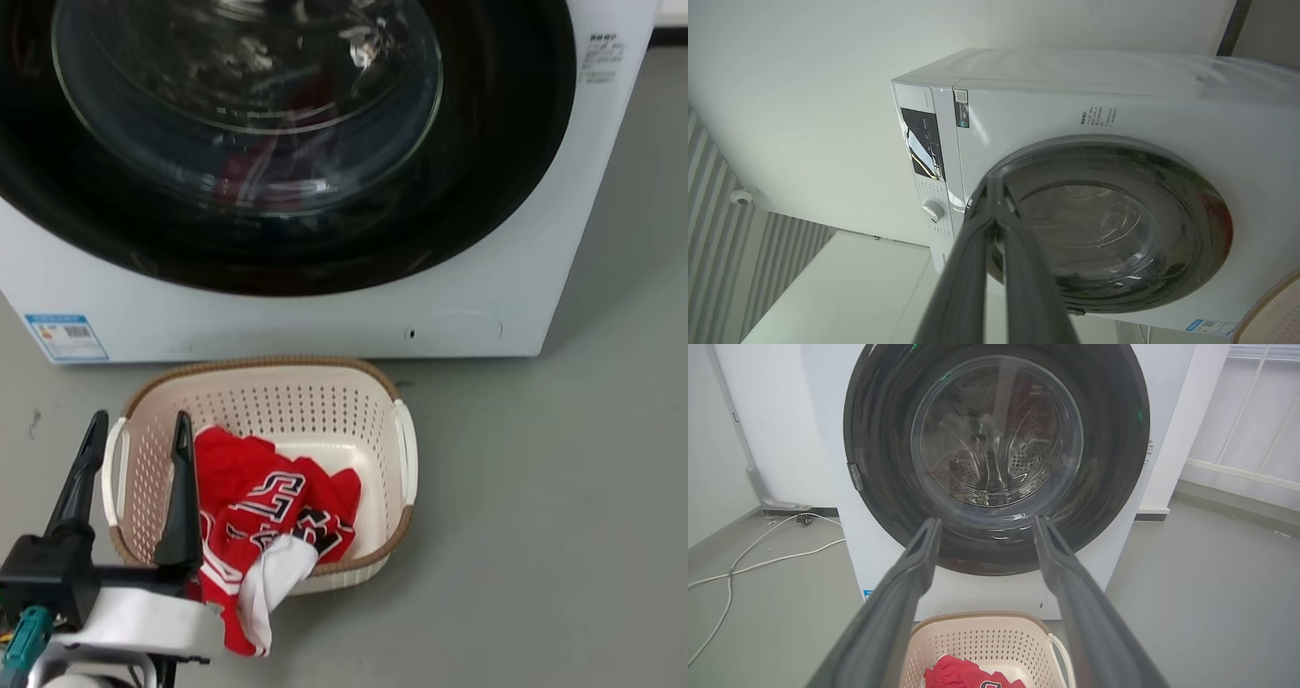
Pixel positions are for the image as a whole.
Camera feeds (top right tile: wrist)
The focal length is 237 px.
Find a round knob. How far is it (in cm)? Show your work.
Location: (933, 211)
Opposite edges: (925, 201), (941, 218)
Size in the image = √((941 − 925)² + (218 − 201)²) = 23 px
True size ≈ 5.4 cm
Distance from the camera = focal length × true size / size in the image = 237 × 5.4 / 23 = 55.6 cm
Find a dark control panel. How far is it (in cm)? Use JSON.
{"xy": [924, 144], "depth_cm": 45.5}
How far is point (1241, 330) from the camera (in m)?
0.431
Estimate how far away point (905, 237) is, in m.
1.676
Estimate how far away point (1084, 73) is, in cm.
42.9
